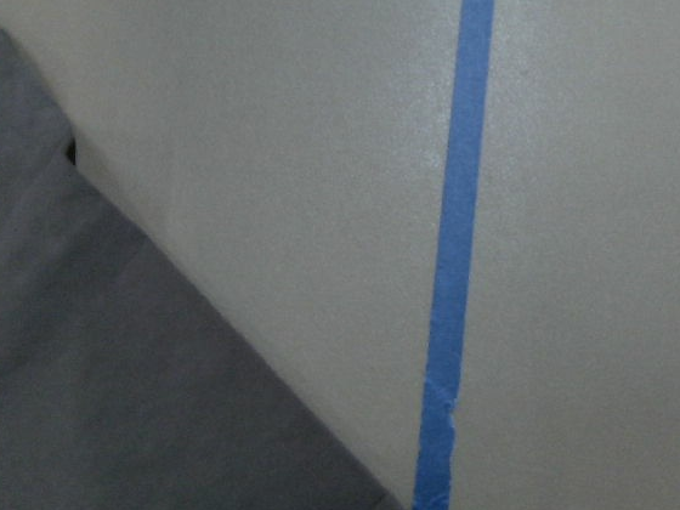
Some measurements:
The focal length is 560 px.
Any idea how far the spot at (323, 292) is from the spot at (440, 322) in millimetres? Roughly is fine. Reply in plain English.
Just about 35 millimeters.
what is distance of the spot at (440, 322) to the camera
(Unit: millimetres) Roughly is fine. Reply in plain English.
Maybe 164 millimeters.
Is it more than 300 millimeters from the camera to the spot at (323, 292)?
No
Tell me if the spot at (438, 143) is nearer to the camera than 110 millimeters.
No
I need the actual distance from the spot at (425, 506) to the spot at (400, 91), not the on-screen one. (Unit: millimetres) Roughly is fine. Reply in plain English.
approx 124 millimeters
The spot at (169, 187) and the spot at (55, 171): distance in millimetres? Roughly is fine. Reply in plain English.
Estimated: 36 millimeters.
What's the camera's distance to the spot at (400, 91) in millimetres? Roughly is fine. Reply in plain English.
Close to 177 millimeters.
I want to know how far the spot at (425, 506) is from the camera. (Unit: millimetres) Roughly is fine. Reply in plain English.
About 155 millimeters.
